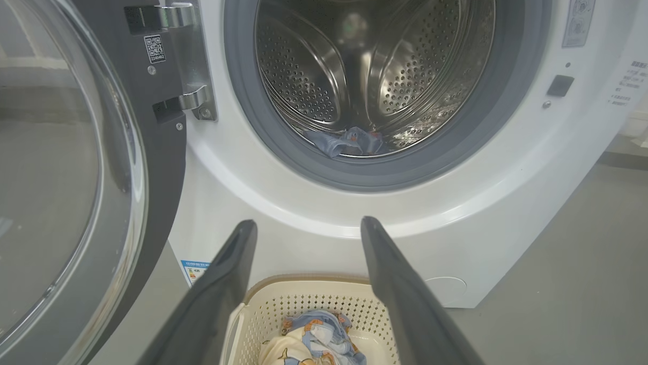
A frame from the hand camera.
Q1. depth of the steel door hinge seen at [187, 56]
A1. 22.1 centimeters

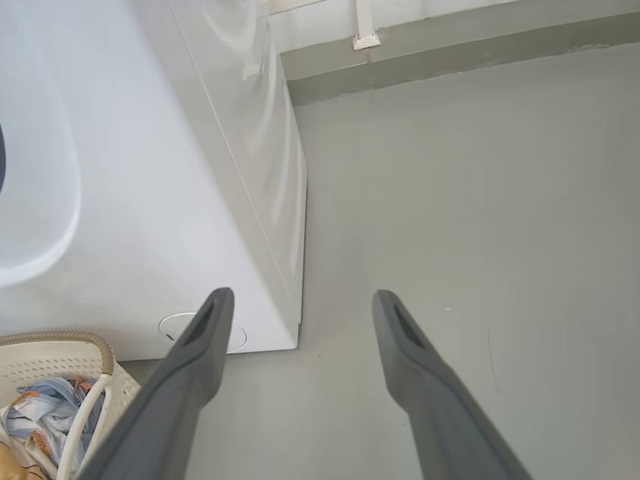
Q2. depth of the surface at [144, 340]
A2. 42.2 centimeters

